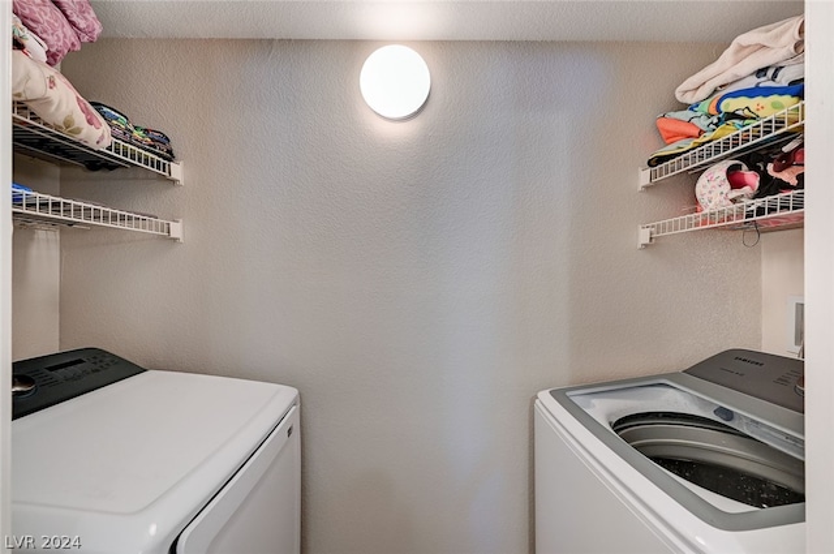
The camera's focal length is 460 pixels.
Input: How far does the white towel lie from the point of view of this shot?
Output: 98.4 centimeters
